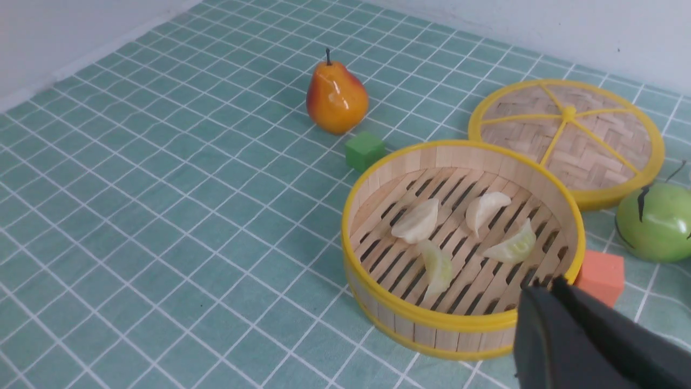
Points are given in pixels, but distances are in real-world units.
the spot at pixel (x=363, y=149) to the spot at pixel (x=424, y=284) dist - 19.3 centimetres
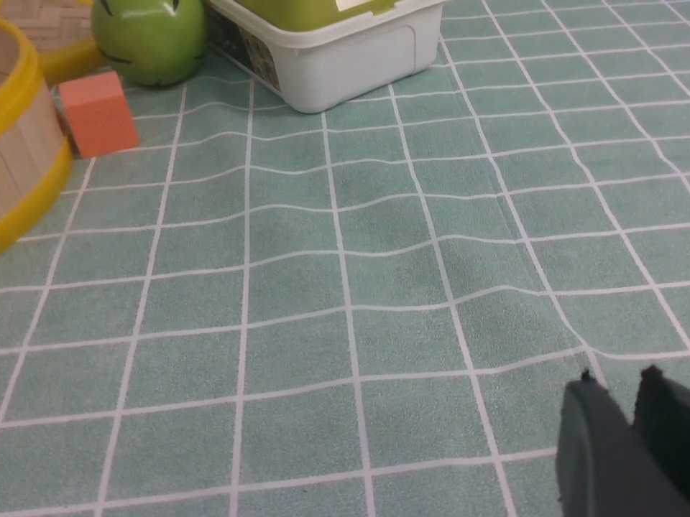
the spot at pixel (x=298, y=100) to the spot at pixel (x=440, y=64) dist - 11.4 centimetres
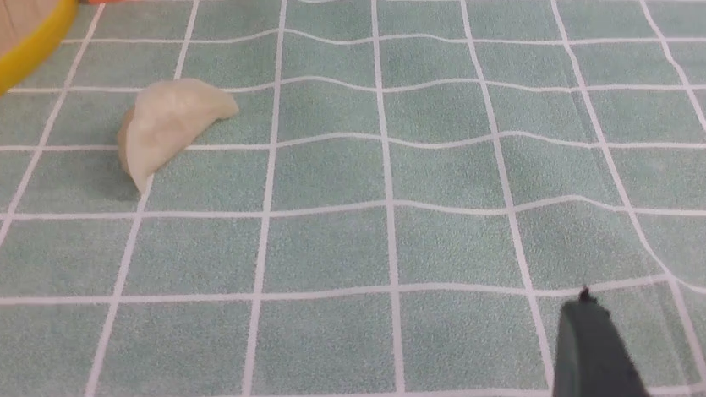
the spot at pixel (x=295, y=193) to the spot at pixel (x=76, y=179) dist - 8.8 centimetres
